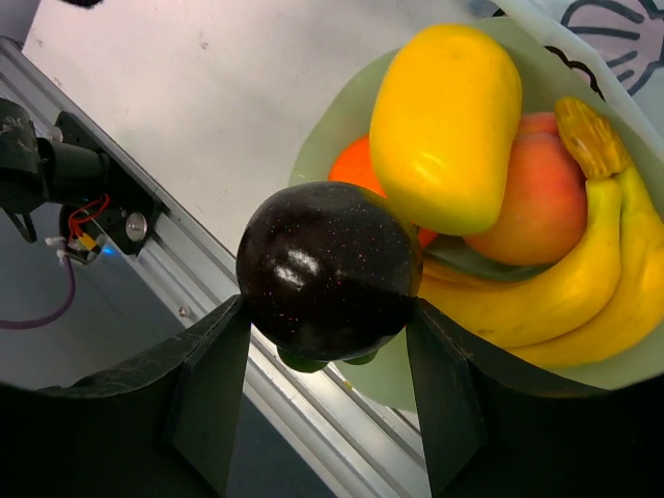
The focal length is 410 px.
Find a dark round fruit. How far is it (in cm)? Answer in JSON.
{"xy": [327, 265], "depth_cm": 12.0}
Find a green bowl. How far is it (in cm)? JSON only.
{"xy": [342, 114], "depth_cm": 26.0}
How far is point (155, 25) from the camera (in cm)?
41.0
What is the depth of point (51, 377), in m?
0.473
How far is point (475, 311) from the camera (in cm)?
19.4
